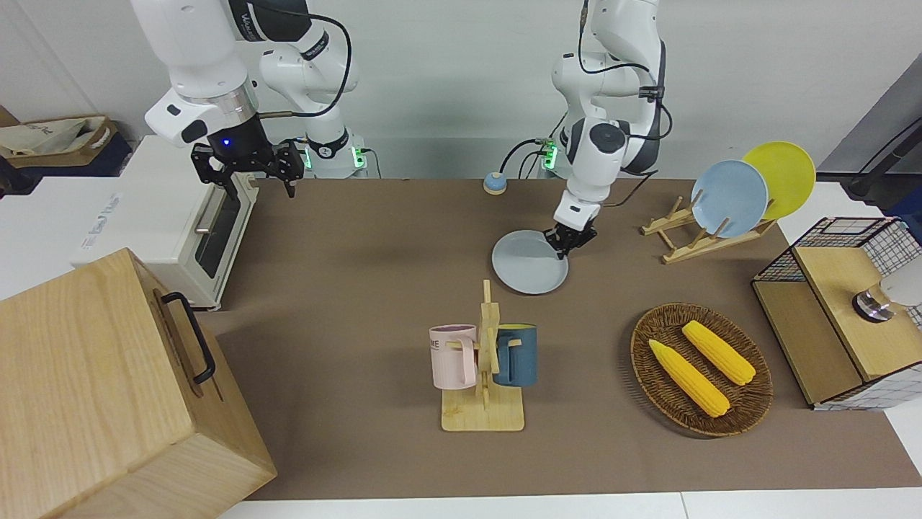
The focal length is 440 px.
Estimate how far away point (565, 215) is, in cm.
89.5
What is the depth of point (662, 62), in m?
0.850
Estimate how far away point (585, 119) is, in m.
0.904
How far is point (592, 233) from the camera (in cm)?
103.0
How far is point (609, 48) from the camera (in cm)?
87.2
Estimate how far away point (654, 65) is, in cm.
85.0
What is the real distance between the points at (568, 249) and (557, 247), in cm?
3.2
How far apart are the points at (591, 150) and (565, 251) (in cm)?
30.6
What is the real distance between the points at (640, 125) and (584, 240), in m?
0.282
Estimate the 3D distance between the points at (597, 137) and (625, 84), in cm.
45.4
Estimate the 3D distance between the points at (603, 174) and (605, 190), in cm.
5.5
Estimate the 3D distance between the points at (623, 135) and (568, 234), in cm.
25.8
